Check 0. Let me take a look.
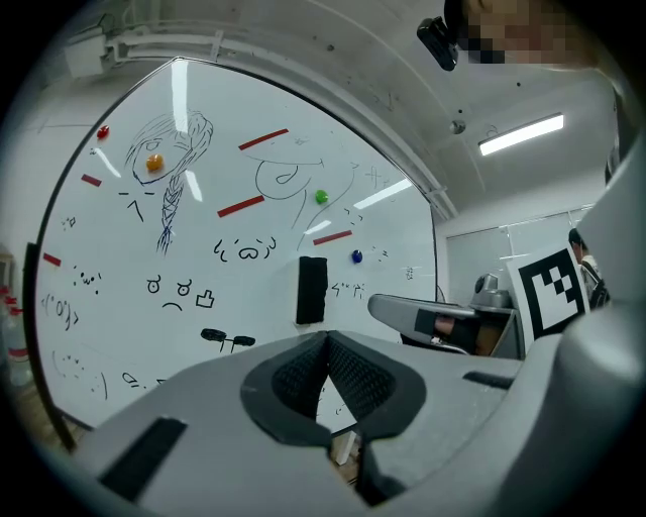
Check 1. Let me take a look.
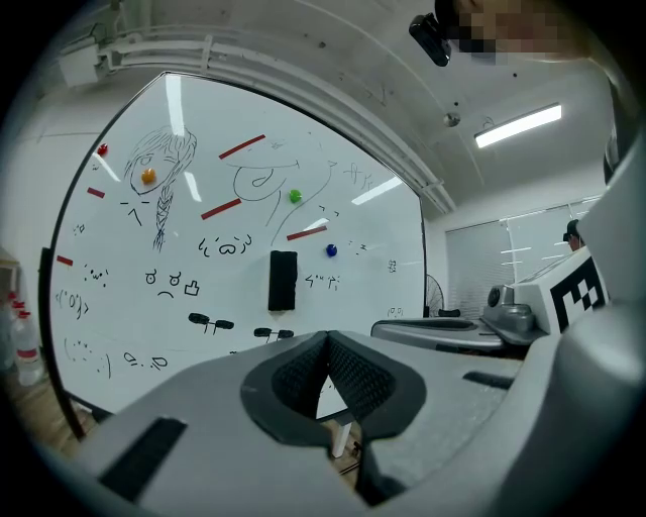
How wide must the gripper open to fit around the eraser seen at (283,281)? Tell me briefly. Best guess: 5.0 centimeters.
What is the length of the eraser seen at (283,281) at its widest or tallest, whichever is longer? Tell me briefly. Best guess, 10.8 centimeters.
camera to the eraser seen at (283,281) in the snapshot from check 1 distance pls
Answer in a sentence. It's about 27.0 centimeters away.
